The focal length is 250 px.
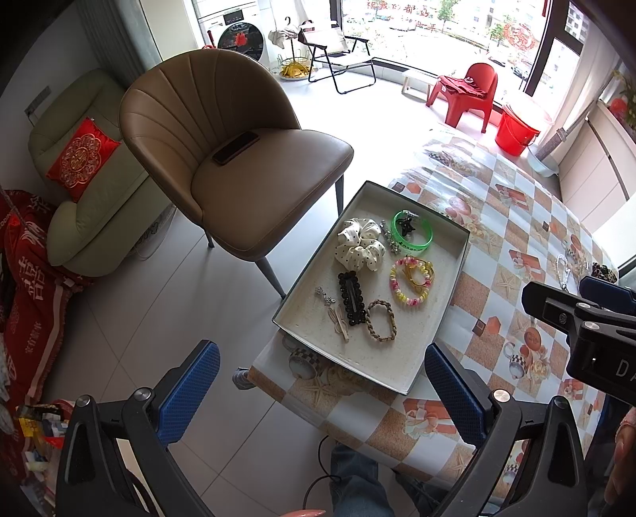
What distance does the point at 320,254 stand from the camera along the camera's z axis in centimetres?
37.6

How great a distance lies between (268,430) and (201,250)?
0.86 meters

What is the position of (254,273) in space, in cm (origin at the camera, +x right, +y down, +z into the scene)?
(-28.0, 0.6, 102.1)

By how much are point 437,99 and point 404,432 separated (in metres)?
2.32

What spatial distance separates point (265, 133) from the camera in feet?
2.40

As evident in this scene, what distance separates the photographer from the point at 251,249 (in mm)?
572

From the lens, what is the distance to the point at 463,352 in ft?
1.06

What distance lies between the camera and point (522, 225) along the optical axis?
407mm

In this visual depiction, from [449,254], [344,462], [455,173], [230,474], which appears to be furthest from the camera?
[230,474]

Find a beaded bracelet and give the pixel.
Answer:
(411, 284)

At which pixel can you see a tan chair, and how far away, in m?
(238, 167), 0.672 m

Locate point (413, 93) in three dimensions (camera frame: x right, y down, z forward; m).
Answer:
(0.794, -1.533, 1.585)

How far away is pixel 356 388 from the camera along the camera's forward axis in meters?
0.31

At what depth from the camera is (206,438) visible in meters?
0.75

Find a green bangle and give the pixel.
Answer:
[415,234]

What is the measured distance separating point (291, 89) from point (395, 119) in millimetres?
971

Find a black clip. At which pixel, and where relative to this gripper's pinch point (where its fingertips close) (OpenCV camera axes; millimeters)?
(351, 298), offset (46, 4, 226)

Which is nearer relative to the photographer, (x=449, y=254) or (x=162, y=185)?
(x=449, y=254)

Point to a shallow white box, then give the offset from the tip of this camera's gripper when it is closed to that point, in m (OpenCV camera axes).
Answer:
(401,378), offset (0.117, 0.118, 0.186)

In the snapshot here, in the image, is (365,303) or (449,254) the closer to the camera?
(365,303)

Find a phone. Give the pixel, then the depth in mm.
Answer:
[236,148], 703 mm

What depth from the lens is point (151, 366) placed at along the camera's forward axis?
2.872ft

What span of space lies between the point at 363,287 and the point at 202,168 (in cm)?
67.0
